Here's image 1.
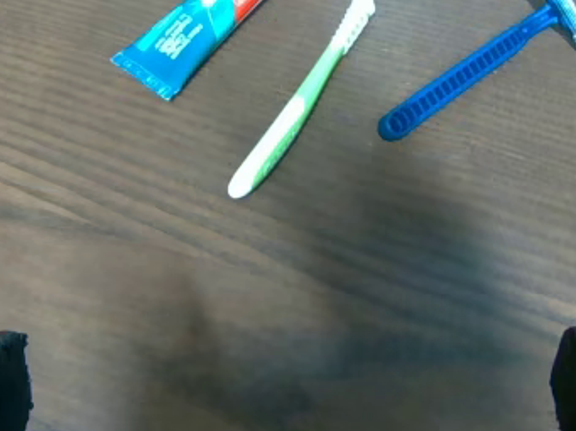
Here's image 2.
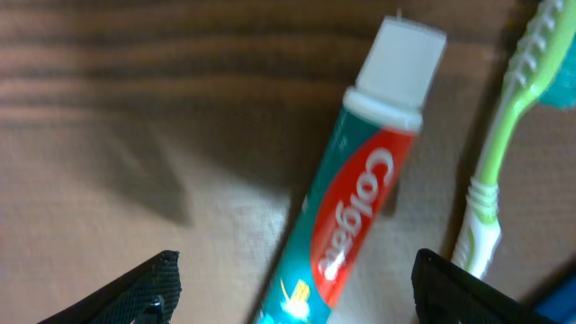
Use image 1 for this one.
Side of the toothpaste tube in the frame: left.
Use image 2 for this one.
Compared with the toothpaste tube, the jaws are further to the left in the image.
